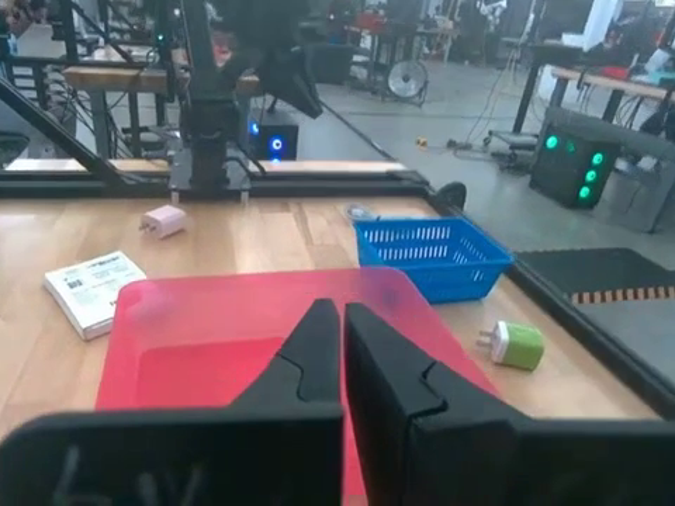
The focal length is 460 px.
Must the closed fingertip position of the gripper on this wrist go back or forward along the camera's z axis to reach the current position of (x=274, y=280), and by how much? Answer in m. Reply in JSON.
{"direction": "forward", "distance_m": 0.301}

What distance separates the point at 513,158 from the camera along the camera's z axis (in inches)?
154.62

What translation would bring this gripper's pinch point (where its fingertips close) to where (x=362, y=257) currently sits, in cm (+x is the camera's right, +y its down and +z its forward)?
(2.6, -1.2, 44.2)

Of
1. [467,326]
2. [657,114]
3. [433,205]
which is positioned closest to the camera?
[467,326]

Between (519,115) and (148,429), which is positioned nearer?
(148,429)

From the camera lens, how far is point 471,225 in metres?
0.586

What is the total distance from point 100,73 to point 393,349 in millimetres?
1943

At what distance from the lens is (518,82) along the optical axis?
4159 mm

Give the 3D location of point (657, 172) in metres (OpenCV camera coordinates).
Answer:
(2.161, -0.549, 3.240)

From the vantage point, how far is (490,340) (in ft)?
1.485

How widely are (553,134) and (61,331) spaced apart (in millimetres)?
3816

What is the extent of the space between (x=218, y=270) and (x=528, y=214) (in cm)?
310.7

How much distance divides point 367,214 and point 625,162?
349.3cm

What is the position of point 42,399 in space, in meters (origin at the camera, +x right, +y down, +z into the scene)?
(-0.227, 0.114, 0.335)

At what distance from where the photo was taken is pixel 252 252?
58.0 centimetres

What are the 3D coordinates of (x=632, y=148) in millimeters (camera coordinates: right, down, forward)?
(1987, -710, 3224)

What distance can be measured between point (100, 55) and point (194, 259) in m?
1.736

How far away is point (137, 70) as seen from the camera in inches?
67.59

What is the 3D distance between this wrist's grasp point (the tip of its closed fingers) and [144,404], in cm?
29.9

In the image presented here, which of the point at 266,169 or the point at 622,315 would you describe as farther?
the point at 622,315

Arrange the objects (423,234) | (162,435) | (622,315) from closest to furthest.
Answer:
(162,435) < (423,234) < (622,315)

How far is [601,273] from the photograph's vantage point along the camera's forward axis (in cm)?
257.7

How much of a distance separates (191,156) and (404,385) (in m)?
0.678

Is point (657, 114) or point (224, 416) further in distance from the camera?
point (657, 114)

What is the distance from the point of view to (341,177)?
2.691ft

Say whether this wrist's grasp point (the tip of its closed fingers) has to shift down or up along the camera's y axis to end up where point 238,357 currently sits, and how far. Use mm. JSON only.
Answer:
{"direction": "down", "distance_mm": 76}

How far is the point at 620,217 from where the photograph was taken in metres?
3.370
